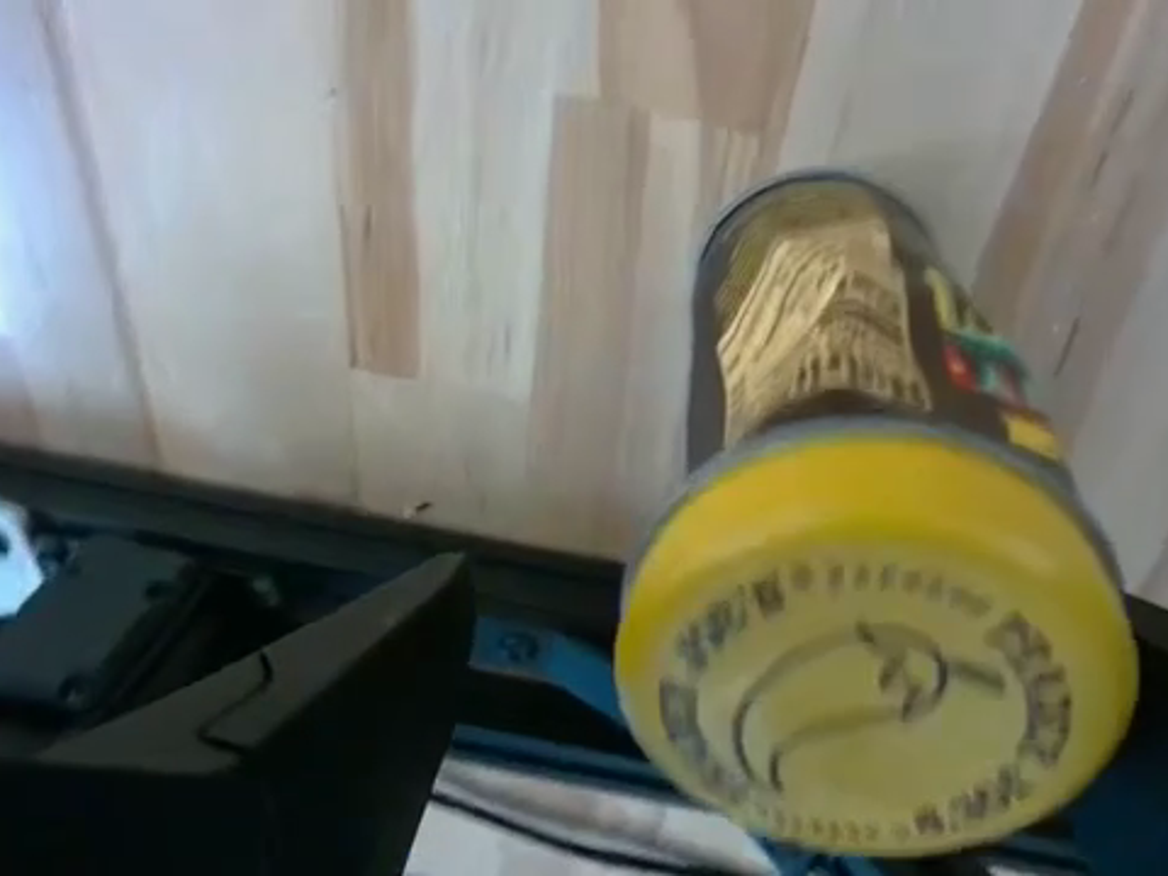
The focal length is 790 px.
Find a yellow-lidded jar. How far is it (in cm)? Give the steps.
Position in the image: (879, 653)
Opposite edges: (693, 480), (1112, 576)
Size in pixels = √((1112 - 693)² + (576 - 480)²) = 430 px
Actual size ≈ 3.8 cm
Depth = focal length × actual size / size in pixels = 790 × 3.8 / 430 = 7.0 cm
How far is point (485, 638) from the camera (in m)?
0.204
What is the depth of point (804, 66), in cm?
14.2
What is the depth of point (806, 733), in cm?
7.5
